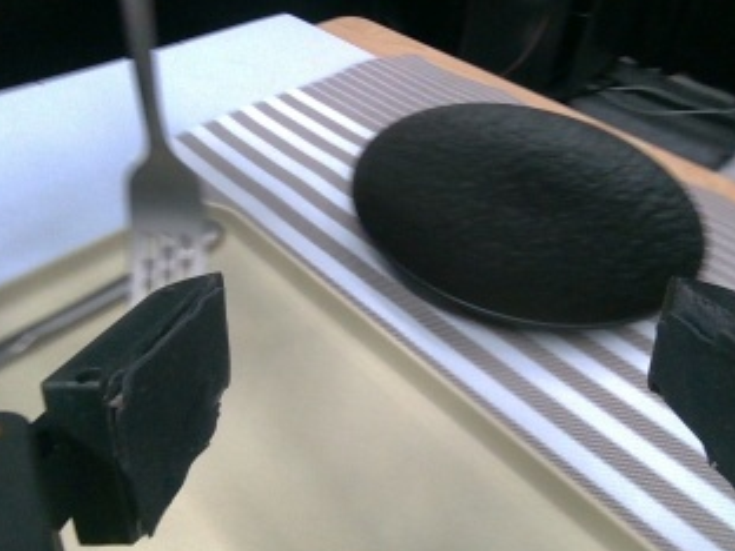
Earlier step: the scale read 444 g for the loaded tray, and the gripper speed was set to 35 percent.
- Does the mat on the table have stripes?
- Yes, the mat has stripes.
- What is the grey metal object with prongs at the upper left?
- A fork
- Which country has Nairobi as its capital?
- Kenya
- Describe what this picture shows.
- A gripper's dark jaws are over a table with a cream tray, metal cutlery, and a dark round dish resting on a striped mat.
- depth check: point (380,297) beyond point (538,156)? Answer yes or no.
- No.
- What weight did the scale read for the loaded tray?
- The scale read 444 g.
- Going by depth from the camera, is the round black plate at pixel (526,222) the nearer one relative to point (316,422)? Answer yes or no.
- No.
